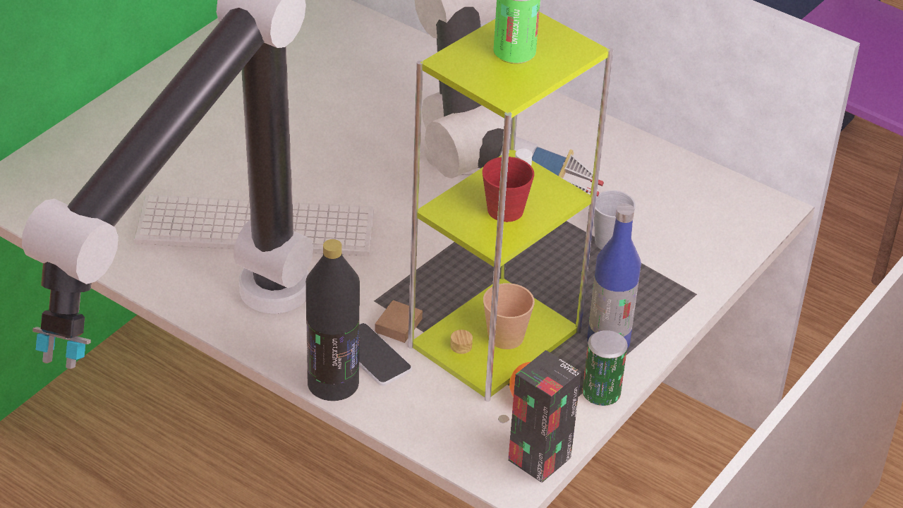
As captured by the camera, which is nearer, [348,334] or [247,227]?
[348,334]

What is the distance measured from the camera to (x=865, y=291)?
4.377 metres

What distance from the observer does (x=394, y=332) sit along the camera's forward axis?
3.260m

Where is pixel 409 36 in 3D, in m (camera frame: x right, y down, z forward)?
(-0.090, -0.464, 3.975)

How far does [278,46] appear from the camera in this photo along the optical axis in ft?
9.610

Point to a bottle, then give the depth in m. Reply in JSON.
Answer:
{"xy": [332, 325], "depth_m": 3.037}

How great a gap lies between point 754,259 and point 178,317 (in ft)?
3.498

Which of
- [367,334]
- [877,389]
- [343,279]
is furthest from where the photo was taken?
[877,389]

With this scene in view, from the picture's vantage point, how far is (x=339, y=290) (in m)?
2.999

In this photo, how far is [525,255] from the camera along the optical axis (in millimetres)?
3453

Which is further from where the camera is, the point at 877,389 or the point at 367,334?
the point at 877,389

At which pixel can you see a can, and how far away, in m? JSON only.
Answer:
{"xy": [604, 367], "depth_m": 3.103}

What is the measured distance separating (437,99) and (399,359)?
58.3 cm

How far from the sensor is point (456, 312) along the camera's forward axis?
10.861 feet

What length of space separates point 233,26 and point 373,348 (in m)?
0.658

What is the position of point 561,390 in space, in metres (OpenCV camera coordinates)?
(0.173, 0.214, 2.920)

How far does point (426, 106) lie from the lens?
3597mm

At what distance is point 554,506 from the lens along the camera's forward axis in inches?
151.10

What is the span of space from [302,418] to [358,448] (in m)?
0.147
